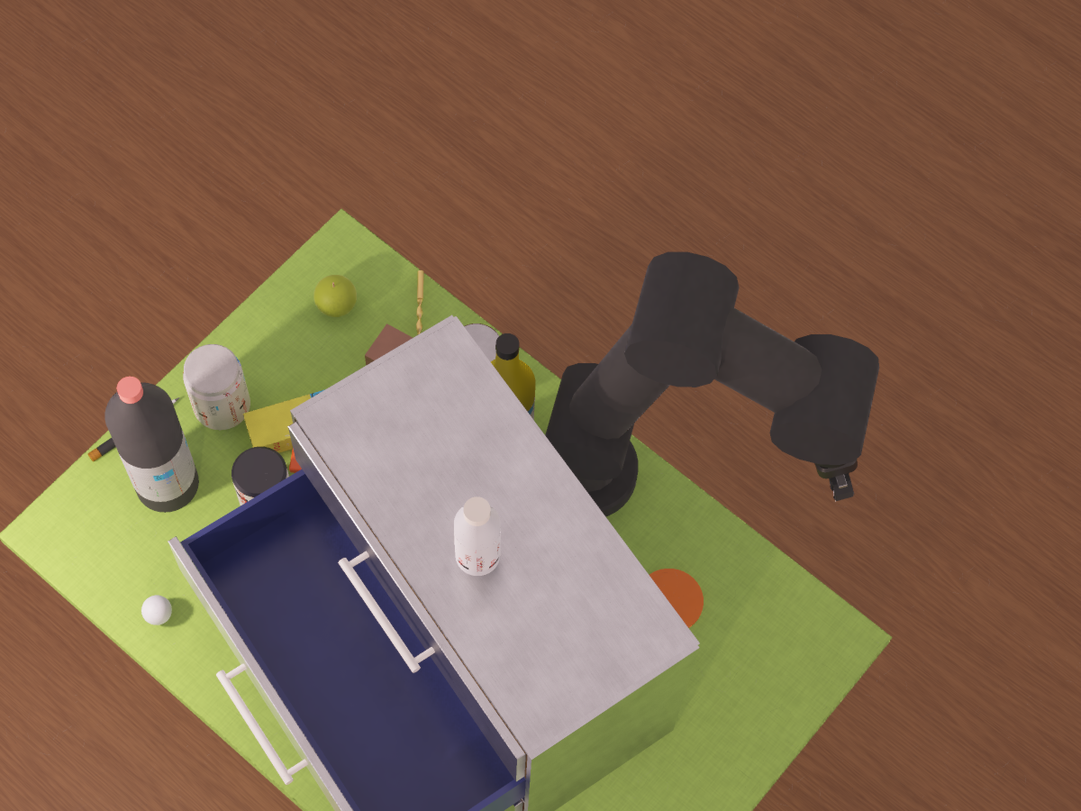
Judging by eye, the ball at (x=156, y=610) is 257 centimeters from the camera.
Seen from the camera, the jar at (x=216, y=387) lies at a depth of 262 centimeters.
The distance from the camera to the bottle at (x=151, y=445) is 247 centimeters.
Measured point to point, the bottle at (x=151, y=445) and the jar at (x=216, y=387) are 17 centimeters apart.
Judging by eye, the spot at (x=418, y=614) is 226 centimeters from the camera.
Between the ball at (x=156, y=610) and the spot at (x=291, y=467), the distance is 27 centimeters.
Looking at the spot at (x=291, y=467) and the spot at (x=912, y=544), the one further back is the spot at (x=912, y=544).
